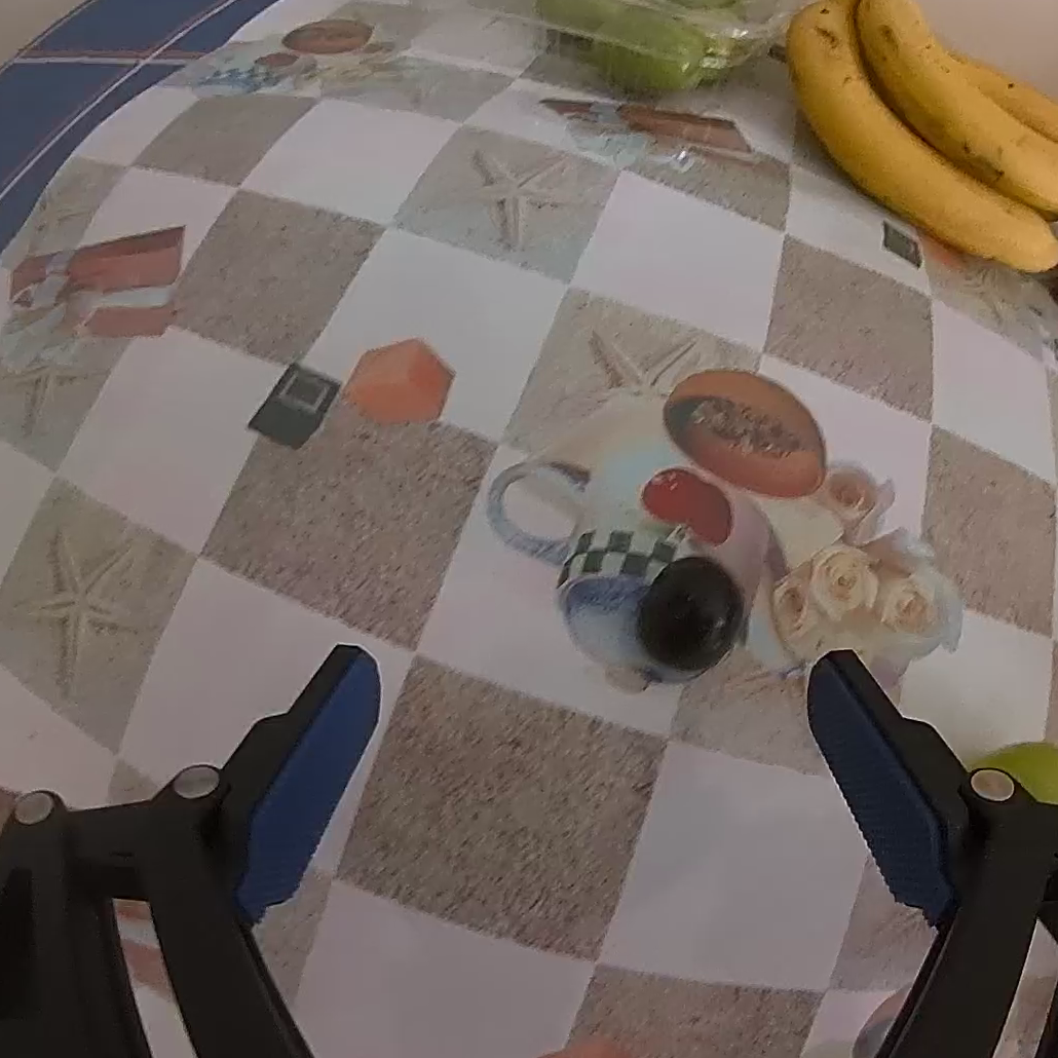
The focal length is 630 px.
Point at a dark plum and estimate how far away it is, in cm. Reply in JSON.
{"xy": [687, 614], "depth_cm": 13.8}
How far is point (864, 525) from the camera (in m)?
0.180
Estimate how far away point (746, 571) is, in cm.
16.8
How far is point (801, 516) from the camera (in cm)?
17.8
